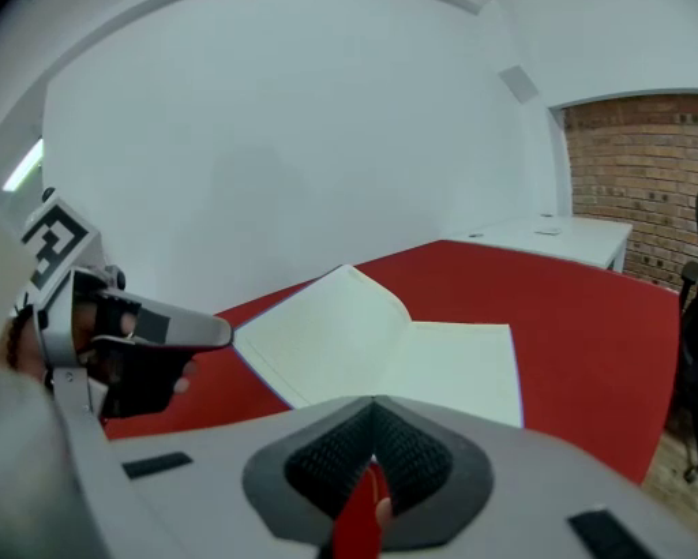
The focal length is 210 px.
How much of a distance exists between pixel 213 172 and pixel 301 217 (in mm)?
331

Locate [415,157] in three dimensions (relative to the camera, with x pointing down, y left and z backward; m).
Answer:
(-0.487, -0.251, -0.728)

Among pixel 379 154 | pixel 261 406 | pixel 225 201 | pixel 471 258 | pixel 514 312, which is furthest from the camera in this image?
pixel 379 154

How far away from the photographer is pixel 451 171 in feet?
2.558

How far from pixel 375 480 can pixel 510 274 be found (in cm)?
46.0

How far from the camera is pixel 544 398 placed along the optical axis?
0.416 ft

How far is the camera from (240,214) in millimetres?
630

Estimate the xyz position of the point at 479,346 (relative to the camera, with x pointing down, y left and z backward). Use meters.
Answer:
(0.084, -0.162, -0.219)

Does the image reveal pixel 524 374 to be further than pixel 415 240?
No

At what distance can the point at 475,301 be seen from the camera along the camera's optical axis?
32.5 centimetres

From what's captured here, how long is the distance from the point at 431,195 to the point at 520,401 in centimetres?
81.5

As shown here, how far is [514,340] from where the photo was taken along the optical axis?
212 mm

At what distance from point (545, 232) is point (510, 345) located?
75.0cm

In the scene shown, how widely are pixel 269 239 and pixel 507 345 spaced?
69.2cm

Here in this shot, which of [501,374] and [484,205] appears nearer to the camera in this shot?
[501,374]

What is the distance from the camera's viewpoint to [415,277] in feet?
1.668

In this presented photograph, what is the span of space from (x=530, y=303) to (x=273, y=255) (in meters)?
0.709

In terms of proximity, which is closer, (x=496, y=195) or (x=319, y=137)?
(x=319, y=137)

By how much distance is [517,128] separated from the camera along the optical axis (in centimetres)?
82.2

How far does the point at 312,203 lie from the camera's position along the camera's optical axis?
681 mm

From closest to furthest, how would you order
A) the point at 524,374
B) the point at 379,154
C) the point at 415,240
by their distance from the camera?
1. the point at 524,374
2. the point at 379,154
3. the point at 415,240

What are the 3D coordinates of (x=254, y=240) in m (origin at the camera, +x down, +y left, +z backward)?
(-0.131, 0.315, -0.659)

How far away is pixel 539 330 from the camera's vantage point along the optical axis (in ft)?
0.682
